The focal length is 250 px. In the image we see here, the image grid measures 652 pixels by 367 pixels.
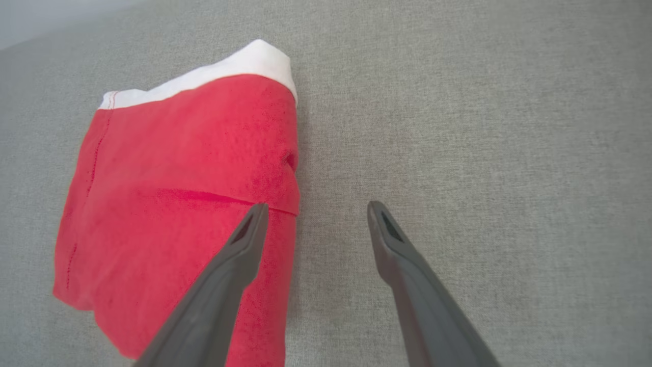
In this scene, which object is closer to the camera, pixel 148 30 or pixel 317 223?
pixel 317 223

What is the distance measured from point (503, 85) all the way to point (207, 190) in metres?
0.176

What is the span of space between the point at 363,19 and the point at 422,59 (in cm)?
5.3

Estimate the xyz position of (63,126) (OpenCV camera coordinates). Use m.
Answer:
(-0.248, -0.072, 0.223)

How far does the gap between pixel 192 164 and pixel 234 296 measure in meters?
0.082

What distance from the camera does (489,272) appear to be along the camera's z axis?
0.429 feet

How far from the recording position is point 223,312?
6.7 cm

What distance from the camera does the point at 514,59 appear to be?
0.144 m

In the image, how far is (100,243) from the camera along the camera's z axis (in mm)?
139

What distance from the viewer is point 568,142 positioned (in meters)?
0.130

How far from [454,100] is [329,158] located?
8.2cm

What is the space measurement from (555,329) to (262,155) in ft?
0.574

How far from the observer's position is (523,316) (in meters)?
0.125

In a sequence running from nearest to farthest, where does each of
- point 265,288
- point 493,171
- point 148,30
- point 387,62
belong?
1. point 265,288
2. point 493,171
3. point 387,62
4. point 148,30

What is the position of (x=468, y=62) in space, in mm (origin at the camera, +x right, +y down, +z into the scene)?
(88, -86, 149)

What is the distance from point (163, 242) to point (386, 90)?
0.509 feet

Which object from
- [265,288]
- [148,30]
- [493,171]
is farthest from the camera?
[148,30]

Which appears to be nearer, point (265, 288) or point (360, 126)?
point (265, 288)

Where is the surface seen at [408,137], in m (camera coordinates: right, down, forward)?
(0.050, -0.039, 0.149)

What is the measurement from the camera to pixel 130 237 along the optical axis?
13.2 centimetres

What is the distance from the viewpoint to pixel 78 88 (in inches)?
9.02

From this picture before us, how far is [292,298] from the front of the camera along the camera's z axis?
6.00 inches

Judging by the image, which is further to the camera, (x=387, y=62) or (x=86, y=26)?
(x=86, y=26)
